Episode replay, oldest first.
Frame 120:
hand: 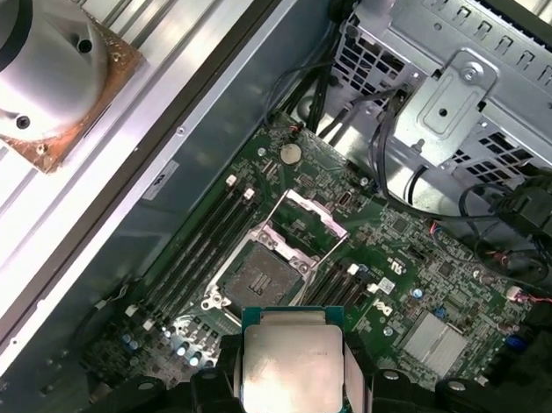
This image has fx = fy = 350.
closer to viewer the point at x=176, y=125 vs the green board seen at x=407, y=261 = the point at x=176, y=125
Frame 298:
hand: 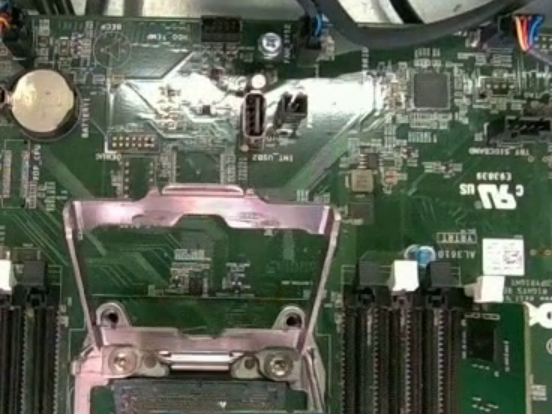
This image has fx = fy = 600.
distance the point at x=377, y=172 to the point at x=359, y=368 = 0.06m
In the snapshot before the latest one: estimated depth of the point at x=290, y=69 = 0.30m
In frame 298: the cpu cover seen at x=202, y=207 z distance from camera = 0.18m
